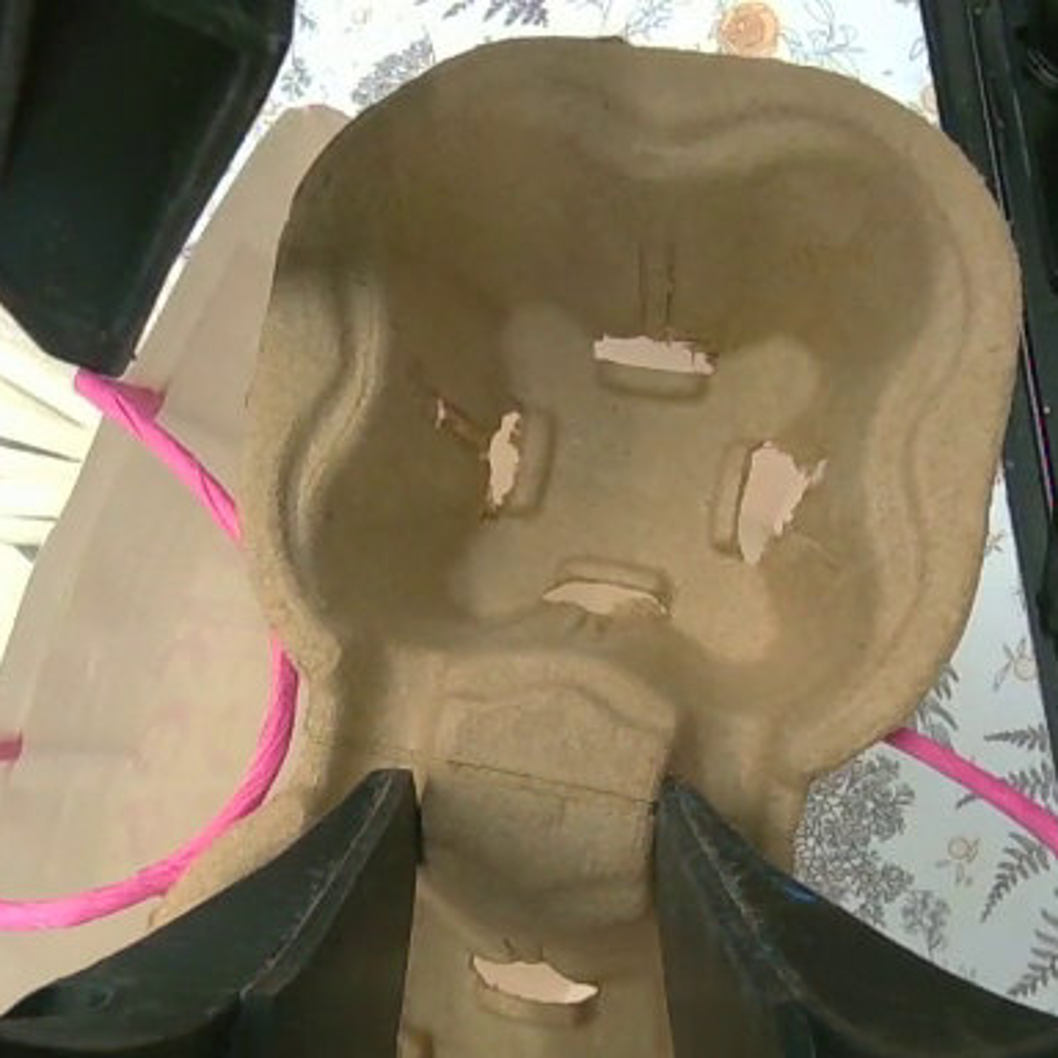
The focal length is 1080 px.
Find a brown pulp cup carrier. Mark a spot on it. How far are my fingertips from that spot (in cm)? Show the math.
Where the fingertips would meet: at (533, 802), depth ≈ 14.9 cm
Brown pulp cup carrier: at (640, 345), depth ≈ 18.3 cm
Ahead = object depth − fingertip depth = 18.3 − 14.9 = 3.4 cm
Right of the fingertips ≈ 1.8 cm
Down from the fingertips ≈ -7.3 cm
Straight-line distance = √(ahead² + right² + down²) = √(3.4² + 1.8² + (-7.3)²) = 8.3 cm
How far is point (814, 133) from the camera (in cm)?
14.7
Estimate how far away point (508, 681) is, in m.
0.147
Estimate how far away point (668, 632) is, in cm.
17.5
